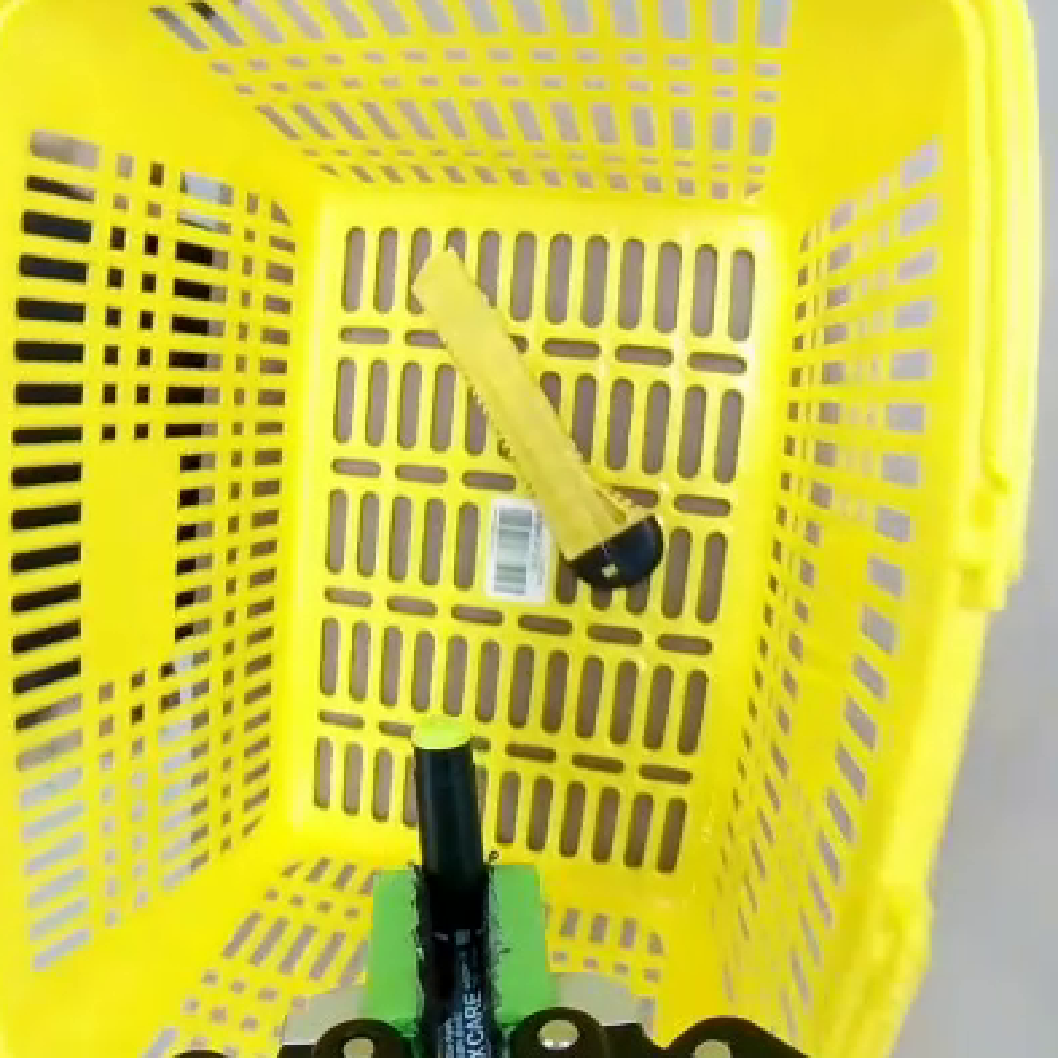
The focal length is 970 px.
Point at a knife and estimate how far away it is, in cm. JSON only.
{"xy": [535, 428], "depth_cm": 35.0}
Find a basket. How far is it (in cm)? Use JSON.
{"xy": [1000, 388], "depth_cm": 15.2}
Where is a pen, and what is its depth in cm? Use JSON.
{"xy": [447, 825], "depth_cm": 13.9}
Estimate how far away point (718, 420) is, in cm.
34.1
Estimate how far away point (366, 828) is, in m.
0.422
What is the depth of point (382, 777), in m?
0.416
